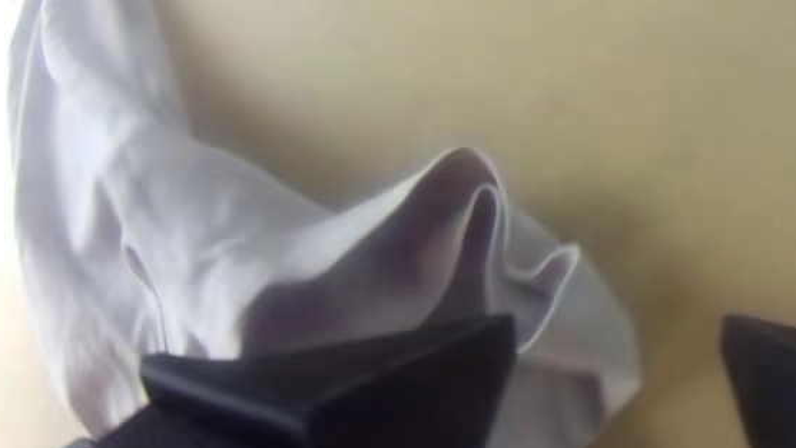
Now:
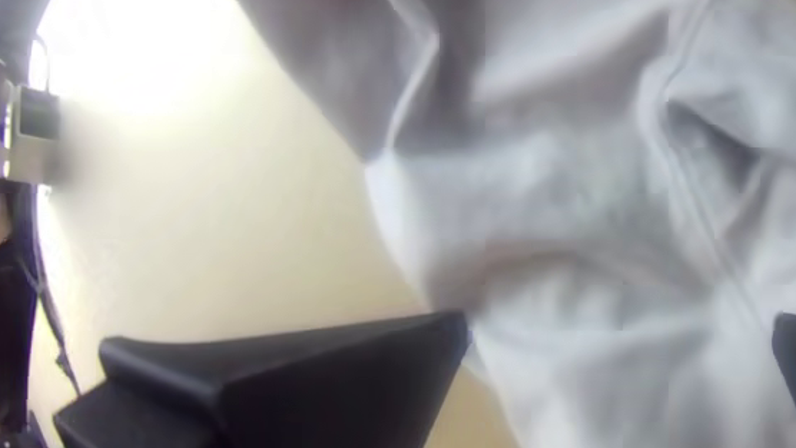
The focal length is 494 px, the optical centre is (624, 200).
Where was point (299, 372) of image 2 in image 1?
on the gripper
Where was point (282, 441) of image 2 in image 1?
on the gripper
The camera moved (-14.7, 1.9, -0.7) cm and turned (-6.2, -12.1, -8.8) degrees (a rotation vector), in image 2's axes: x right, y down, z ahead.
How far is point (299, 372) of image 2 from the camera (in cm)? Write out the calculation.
Same point in image 1: it moves with the camera, so can't triangulate
Estimated depth: about 5.1 cm
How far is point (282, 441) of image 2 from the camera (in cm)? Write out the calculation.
Same point in image 1: it moves with the camera, so can't triangulate
Estimated depth: about 4.5 cm
